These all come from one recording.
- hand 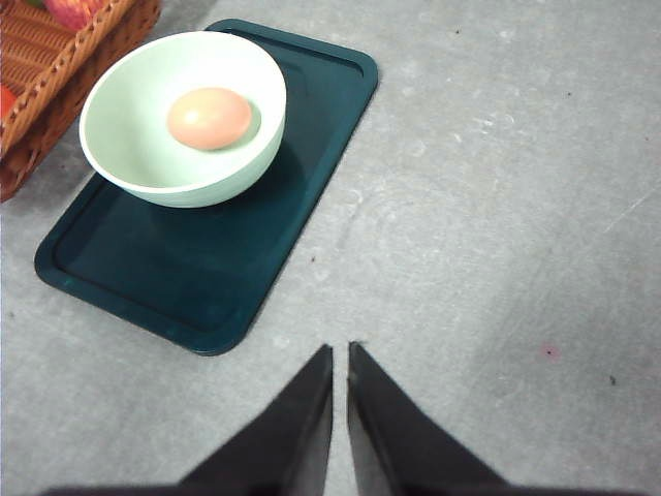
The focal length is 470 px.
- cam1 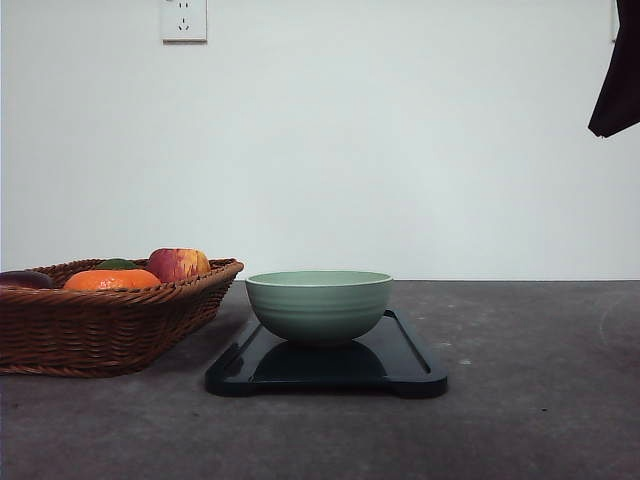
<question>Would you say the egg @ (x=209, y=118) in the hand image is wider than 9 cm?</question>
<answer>no</answer>
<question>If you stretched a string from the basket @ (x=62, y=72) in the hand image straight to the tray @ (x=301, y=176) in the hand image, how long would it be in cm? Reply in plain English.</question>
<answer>Approximately 17.3 cm.</answer>
